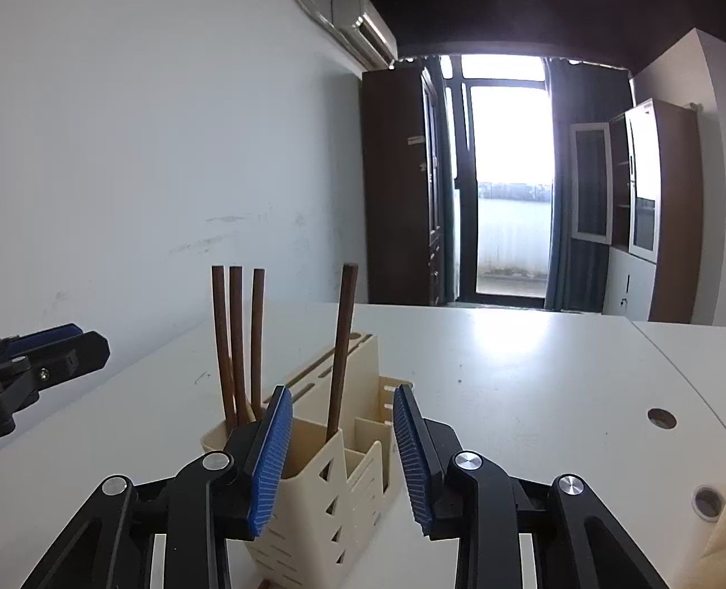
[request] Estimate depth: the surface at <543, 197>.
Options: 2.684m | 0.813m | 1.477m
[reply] 2.684m
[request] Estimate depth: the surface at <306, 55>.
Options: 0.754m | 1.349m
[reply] 1.349m
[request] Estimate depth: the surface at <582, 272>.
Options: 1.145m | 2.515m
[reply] 2.515m
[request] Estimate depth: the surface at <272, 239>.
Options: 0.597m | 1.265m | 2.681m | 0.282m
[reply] 1.265m
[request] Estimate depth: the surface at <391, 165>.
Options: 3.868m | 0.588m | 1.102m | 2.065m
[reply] 2.065m
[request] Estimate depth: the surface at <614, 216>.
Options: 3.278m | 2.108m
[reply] 2.108m
